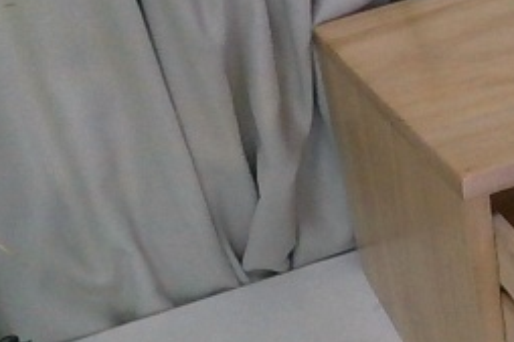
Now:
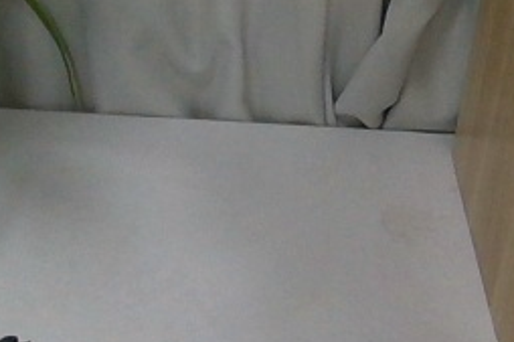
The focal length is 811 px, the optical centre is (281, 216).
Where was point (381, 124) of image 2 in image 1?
[290, 266]
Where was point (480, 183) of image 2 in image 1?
[397, 302]
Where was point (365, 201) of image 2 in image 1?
out of view
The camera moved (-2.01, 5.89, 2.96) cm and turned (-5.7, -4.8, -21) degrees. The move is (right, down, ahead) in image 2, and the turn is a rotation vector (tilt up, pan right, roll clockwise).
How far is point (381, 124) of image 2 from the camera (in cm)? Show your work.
In image 1: (290, 266)
Lens distortion: small
With the camera's turn undone = (290, 266) rotated by (5.7, 4.8, 21) degrees = (353, 199)
Shift in y = 199 - 124 = 75 px
Pixels from centre = 199 - 216 = -17 px
Depth = (focal length * move down - pixels from centre * move ahead) / shift = (811 * 5.89 - (-17) * 2.96) / 75 = (4776.79 - (-50.32)) / 75 = 4827.11 / 75 = 64.4 cm
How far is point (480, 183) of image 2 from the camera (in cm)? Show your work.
In image 1: (397, 302)
Lens distortion: small
With the camera's turn undone = (397, 302) rotated by (5.7, 4.8, 21) degrees = (440, 272)
Shift in y = 272 - 183 = 89 px
Pixels from centre = 272 - 216 = 56 px
Depth = (focal length * move down - pixels from centre * move ahead) / shift = (811 * 5.89 - 56 * 2.96) / 89 = (4776.79 - 165.76) / 89 = 4611.03 / 89 = 51.8 cm
